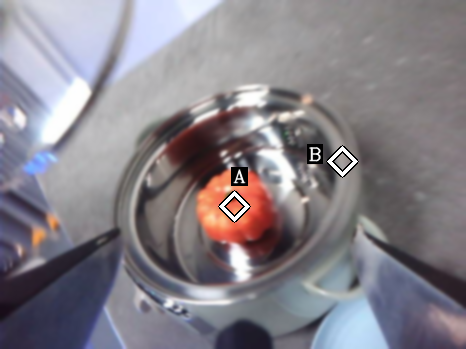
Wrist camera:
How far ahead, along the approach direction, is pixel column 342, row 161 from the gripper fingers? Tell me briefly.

Something like 146 millimeters.

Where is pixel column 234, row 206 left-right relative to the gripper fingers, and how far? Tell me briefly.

Should be 3 millimeters to the left.

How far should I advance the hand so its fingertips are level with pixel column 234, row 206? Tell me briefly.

172 millimeters from the fingertips.

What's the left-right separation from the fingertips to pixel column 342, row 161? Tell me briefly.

For pixel column 342, row 161: 88 millimeters to the right.

